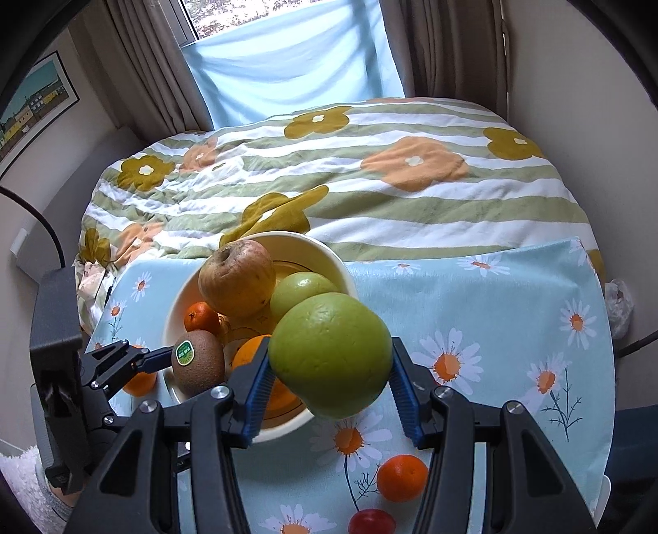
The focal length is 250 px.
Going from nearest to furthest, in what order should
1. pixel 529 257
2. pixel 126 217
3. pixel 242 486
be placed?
1. pixel 242 486
2. pixel 529 257
3. pixel 126 217

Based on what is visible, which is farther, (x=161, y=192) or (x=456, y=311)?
(x=161, y=192)

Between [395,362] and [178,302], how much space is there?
0.236m

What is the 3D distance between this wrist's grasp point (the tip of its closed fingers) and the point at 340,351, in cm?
4.6

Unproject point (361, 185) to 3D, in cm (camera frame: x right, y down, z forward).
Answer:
(7.4, -22.3, 56.1)

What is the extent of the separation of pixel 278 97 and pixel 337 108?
533 millimetres

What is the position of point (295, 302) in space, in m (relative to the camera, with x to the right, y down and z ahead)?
(-0.025, 0.016, 0.180)

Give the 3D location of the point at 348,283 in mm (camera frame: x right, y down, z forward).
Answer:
(14, 3, 198)

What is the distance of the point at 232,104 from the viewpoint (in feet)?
3.775

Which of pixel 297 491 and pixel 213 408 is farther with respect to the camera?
pixel 297 491

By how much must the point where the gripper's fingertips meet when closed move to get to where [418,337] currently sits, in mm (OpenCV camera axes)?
(72, 11, 69)

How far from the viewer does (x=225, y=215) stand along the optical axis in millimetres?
674

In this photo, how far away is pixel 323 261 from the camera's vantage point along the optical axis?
0.744 feet

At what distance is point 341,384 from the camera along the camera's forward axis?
83 mm

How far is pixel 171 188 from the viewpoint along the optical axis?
0.873 meters

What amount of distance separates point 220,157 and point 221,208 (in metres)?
0.370

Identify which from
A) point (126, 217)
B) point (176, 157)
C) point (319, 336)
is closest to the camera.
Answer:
point (319, 336)

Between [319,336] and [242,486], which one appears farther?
[242,486]

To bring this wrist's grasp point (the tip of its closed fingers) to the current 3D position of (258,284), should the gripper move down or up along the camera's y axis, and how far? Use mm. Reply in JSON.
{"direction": "up", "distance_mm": 33}

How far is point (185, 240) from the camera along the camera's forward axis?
2.227ft

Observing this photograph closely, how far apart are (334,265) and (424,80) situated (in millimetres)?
1269

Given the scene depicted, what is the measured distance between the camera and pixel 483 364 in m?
0.171

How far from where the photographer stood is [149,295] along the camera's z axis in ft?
1.010

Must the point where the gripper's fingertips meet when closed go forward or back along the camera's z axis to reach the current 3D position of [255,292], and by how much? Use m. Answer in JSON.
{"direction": "forward", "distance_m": 0.074}

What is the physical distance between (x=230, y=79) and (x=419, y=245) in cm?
140.7

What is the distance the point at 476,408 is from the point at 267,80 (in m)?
1.544

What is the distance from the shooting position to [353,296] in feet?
0.627
